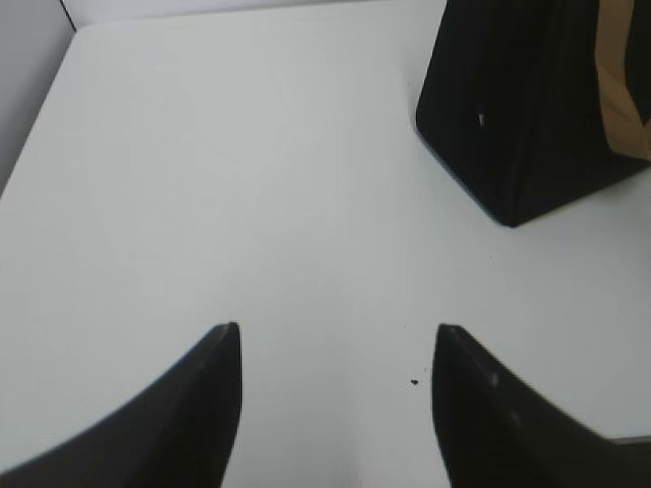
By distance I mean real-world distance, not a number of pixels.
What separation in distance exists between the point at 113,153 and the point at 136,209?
0.090 metres

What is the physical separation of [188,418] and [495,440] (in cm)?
5.0

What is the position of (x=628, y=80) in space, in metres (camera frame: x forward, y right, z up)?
(0.342, 0.203, 0.101)

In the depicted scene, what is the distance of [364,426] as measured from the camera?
0.312 metres

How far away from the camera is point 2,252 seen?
16.59 inches

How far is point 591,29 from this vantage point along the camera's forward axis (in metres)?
0.306

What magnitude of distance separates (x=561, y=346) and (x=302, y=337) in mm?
177

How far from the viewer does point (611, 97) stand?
338mm

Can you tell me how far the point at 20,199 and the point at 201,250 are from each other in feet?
0.622

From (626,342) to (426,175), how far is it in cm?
20.3

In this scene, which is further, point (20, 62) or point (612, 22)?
point (20, 62)

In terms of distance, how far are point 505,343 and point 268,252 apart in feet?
0.626

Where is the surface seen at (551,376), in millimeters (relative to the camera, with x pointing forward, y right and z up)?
(327, 145, -95)

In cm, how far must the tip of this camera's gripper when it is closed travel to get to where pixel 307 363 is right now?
23.0

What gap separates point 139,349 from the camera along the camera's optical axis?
0.356 metres

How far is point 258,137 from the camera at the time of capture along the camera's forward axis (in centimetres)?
50.2

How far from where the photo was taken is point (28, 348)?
362 mm

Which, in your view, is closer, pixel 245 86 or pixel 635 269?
pixel 635 269

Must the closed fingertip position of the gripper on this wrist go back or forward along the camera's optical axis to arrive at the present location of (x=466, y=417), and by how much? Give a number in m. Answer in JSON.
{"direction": "back", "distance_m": 0.025}

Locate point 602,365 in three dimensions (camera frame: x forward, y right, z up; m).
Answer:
(0.330, 0.180, -0.089)

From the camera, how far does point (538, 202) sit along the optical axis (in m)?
0.397

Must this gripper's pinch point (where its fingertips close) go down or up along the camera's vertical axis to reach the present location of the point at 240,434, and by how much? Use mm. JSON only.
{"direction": "down", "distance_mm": 95}

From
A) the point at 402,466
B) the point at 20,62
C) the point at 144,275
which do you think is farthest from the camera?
the point at 20,62

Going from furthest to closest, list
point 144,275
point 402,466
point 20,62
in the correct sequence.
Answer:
point 20,62 > point 144,275 > point 402,466

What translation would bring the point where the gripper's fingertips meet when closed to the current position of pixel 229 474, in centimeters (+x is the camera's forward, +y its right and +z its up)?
(17.9, -6.1, -11.3)

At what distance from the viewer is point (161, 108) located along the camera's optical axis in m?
0.543

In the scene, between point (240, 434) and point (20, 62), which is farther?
point (20, 62)
